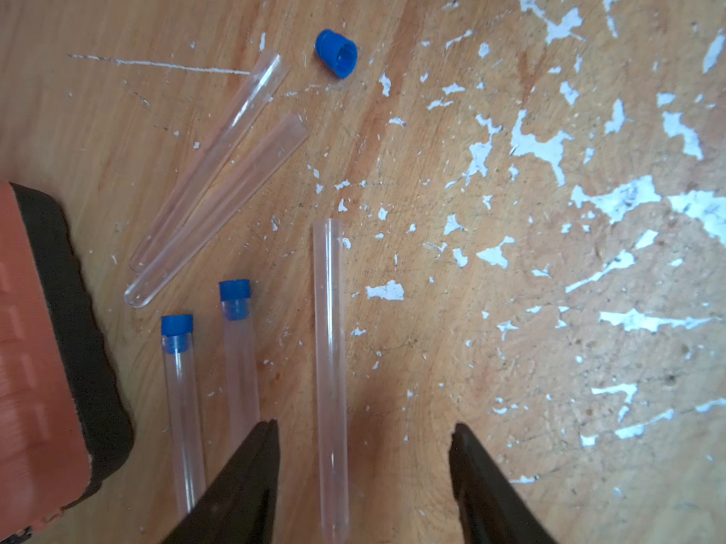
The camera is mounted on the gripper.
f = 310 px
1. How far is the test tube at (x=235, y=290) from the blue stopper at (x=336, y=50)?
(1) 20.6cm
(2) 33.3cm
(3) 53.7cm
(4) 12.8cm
(4)
